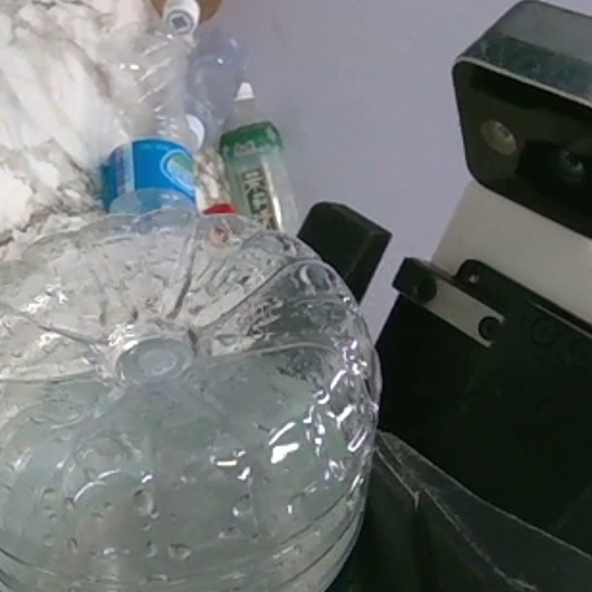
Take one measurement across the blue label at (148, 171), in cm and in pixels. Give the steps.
Real span ≈ 6.9 cm
Opposite edges: (101, 174), (197, 169)
Span in the image = √((197 - 101)² + (174 - 169)²) = 96 px
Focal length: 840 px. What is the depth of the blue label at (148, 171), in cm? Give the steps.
Distance = focal length · real span / span in the image = 840 · 6.9 / 96 = 60.4 cm
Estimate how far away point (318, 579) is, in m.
0.114
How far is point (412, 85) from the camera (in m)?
0.807
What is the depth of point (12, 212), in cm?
50.3
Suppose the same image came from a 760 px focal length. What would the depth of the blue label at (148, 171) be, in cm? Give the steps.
Distance = focal length · real span / span in the image = 760 · 6.9 / 96 = 54.6 cm
